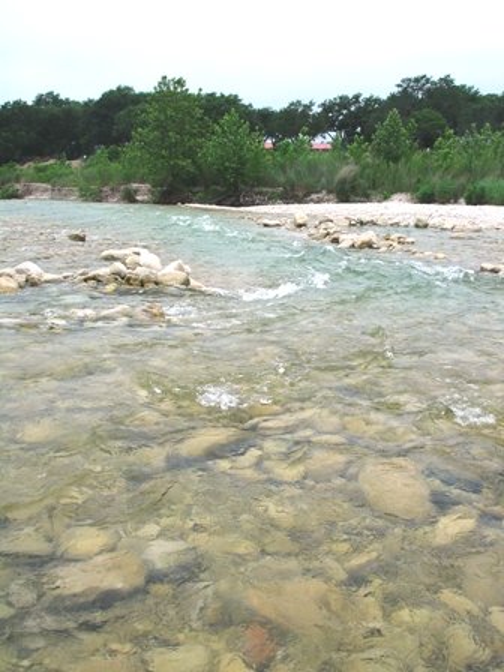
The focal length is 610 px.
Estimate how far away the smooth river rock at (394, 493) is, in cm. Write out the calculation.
Edges: (359, 488), (429, 488)
Real span ≈ 29.5 cm
Apparent span = 429 − 359 = 70 px
Distance = focal length × real span ÷ apparent span = 610 × 29.5 ÷ 70 = 257.1 cm
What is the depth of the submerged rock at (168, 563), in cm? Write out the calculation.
Edges: (143, 560), (201, 560)
Real span ≈ 19.4 cm
Apparent span = 201 − 143 = 58 px
Distance = focal length × real span ÷ apparent span = 610 × 19.4 ÷ 58 = 204.0 cm
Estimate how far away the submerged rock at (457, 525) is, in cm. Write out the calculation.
Edges: (432, 538), (476, 516)
Real span ≈ 18.7 cm
Apparent span = √((476 − 432)² + (538 − 516)²) = 49 px
Distance = focal length × real span ÷ apparent span = 610 × 18.7 ÷ 49 = 232.8 cm
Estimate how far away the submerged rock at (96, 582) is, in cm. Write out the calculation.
Edges: (46, 594), (147, 567)
Real span ≈ 33.0 cm
Apparent span = √((147 − 46)² + (594 − 567)²) = 105 px
Distance = focal length × real span ÷ apparent span = 610 × 33.0 ÷ 105 = 191.7 cm
